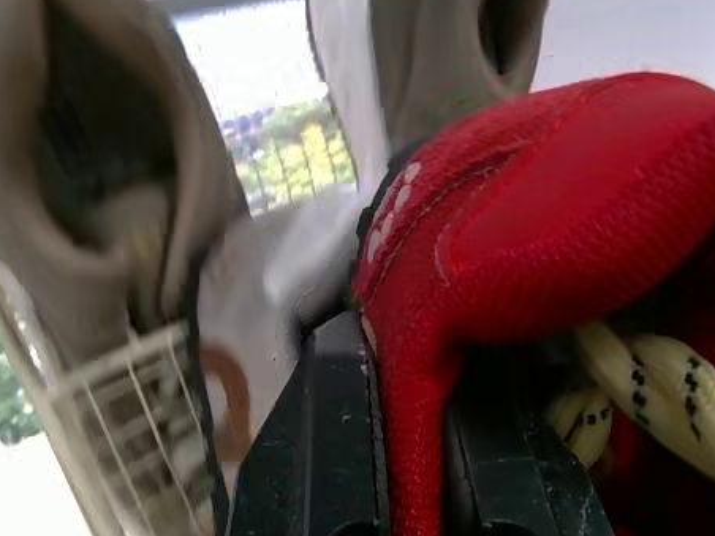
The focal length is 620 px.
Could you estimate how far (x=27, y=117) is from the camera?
13.8cm

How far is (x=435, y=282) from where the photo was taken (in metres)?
0.065

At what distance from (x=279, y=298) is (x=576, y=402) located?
6.0 cm

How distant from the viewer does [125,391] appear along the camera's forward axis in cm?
15.3

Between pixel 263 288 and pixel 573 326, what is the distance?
0.069 m

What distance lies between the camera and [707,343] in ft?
0.240

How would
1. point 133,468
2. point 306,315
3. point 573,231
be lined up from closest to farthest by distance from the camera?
point 573,231 → point 306,315 → point 133,468

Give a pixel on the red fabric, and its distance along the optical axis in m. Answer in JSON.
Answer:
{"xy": [611, 269], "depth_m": 0.060}

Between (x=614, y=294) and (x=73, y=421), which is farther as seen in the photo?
(x=73, y=421)

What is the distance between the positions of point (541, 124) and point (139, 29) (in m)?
0.115

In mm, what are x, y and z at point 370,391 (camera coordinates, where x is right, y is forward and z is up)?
(2, 68, -13)

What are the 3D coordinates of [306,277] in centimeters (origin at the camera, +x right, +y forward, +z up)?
(-0.9, 11.6, -0.2)

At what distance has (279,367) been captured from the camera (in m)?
0.113

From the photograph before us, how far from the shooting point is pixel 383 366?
0.070m

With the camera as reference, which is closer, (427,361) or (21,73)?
(427,361)

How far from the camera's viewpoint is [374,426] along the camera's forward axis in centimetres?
6.4

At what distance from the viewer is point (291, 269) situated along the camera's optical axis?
119 millimetres

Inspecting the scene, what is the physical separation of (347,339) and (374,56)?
17.5 centimetres
